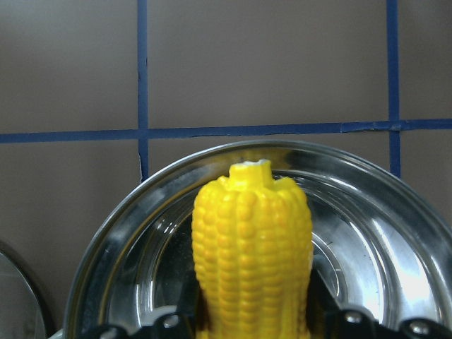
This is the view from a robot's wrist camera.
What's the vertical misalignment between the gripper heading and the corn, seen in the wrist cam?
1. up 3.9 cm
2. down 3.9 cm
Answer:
1
